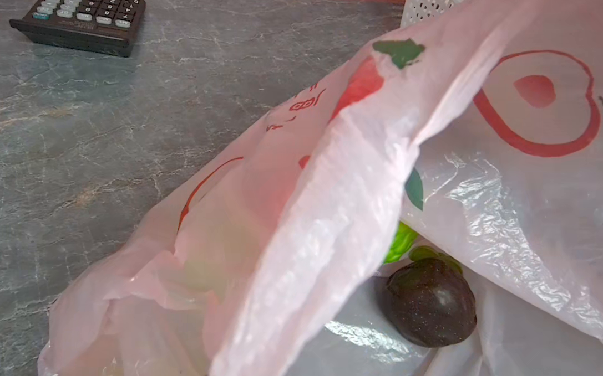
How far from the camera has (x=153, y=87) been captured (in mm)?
386

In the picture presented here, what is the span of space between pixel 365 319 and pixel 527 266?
120 millimetres

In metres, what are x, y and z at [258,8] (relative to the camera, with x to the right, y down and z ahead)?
(-0.066, -0.246, 0.545)

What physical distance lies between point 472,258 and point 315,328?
0.680ft

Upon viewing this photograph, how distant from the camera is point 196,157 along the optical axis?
0.353 m

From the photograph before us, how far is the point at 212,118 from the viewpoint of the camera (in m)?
0.389

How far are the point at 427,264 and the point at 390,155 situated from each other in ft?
0.804

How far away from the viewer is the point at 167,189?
1.053ft

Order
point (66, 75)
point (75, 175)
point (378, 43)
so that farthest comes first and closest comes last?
point (66, 75) → point (75, 175) → point (378, 43)

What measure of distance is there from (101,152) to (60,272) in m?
0.114

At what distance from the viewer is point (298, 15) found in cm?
56.7

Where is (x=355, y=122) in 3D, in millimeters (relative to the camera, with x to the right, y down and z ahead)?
(11, -13, 86)

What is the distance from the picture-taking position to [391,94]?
96 millimetres

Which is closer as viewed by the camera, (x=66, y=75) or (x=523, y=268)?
(x=523, y=268)

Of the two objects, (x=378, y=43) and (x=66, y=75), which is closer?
(x=378, y=43)

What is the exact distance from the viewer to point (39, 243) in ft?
0.832

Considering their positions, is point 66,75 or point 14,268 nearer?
point 14,268

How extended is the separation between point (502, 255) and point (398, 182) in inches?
7.69

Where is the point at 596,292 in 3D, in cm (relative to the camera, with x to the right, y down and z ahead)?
(14.7, 5.1, 23.3)

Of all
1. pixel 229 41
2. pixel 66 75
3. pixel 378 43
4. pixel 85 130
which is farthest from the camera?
pixel 229 41

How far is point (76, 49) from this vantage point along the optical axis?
0.378 metres

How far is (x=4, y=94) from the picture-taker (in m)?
0.314

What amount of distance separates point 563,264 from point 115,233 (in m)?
0.290
